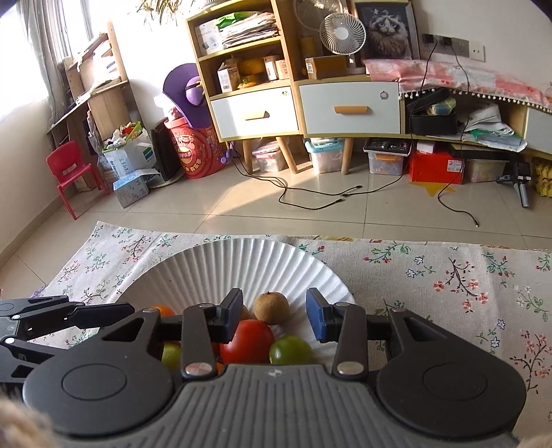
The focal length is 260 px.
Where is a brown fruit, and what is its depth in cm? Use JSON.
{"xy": [271, 307], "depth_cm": 16.7}
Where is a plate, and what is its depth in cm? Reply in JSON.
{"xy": [241, 265], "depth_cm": 21.7}
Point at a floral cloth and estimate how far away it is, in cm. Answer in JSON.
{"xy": [448, 282], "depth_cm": 18.3}
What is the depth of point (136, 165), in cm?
132.6
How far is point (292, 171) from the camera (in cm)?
109.5
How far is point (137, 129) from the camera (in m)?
1.313
